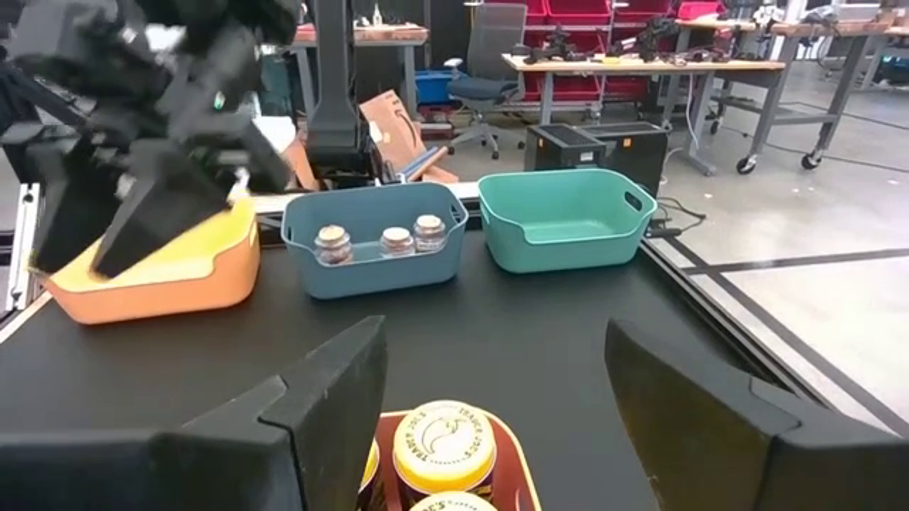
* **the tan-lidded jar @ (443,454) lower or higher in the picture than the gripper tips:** lower
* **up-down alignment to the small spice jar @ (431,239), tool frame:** down: 4.5 inches
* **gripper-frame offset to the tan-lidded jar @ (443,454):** left: 0.6 inches, down: 4.1 inches, forward: 2.8 inches
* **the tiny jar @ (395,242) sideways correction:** left: 3.1 inches
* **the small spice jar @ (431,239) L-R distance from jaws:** left: 1.6 inches
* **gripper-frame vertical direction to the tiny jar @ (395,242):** down
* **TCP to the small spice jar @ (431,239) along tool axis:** 16.5 inches
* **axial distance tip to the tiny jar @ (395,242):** 15.4 inches
